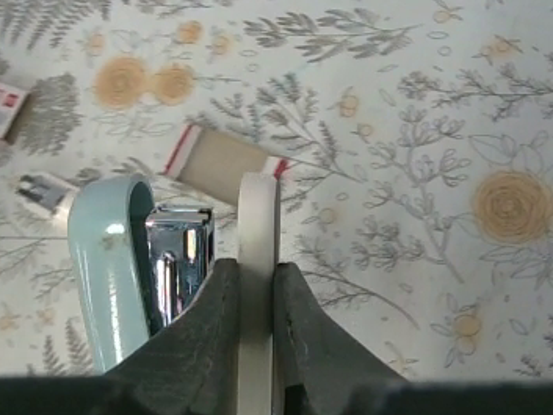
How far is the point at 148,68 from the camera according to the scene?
41.2 cm

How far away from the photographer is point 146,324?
151 mm

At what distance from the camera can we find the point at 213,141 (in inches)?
14.89

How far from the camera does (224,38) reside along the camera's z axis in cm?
40.0

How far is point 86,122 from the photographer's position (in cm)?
41.6

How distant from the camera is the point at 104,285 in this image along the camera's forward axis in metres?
0.148

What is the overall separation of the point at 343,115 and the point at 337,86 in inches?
0.76

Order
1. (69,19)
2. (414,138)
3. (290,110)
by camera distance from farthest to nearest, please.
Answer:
(69,19), (290,110), (414,138)

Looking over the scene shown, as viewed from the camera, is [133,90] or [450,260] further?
[133,90]

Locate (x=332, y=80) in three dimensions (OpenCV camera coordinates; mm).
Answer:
(34, -76, 369)

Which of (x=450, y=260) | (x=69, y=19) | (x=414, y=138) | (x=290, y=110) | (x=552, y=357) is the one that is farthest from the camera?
(x=69, y=19)

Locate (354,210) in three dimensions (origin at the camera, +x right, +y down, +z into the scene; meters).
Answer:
(0.043, 0.002, 0.344)

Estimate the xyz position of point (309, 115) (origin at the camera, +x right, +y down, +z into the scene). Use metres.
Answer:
(0.019, -0.055, 0.368)

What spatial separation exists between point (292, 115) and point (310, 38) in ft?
0.171

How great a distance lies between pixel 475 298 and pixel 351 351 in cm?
24.2

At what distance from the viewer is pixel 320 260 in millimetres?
343

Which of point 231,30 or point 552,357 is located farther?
point 231,30

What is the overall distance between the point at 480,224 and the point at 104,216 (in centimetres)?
23.0

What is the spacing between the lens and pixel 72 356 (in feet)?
1.221

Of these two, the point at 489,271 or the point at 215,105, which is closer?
the point at 489,271

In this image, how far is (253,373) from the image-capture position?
14.4 centimetres

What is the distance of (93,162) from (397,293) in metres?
0.216
